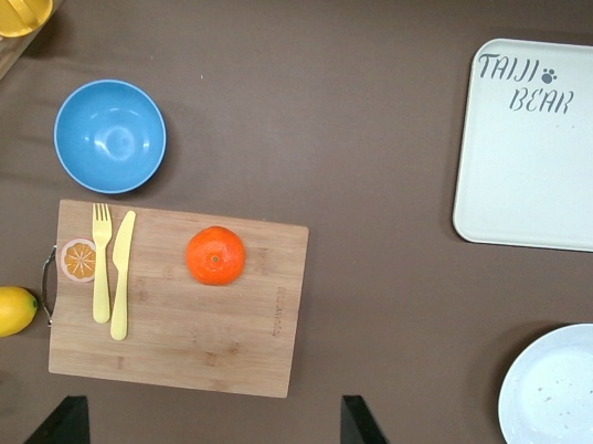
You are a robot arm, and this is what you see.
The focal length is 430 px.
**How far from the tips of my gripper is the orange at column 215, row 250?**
35.3 centimeters

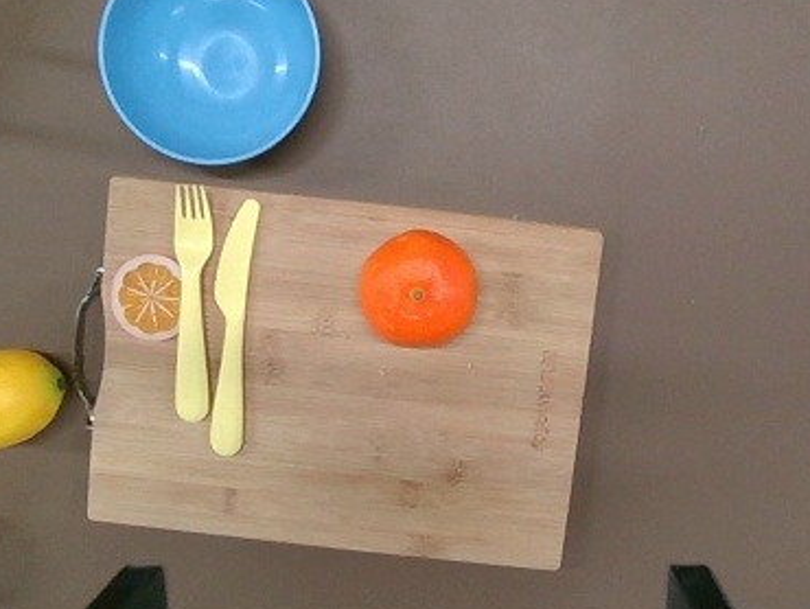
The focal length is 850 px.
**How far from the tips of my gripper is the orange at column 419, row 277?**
35.3 centimeters

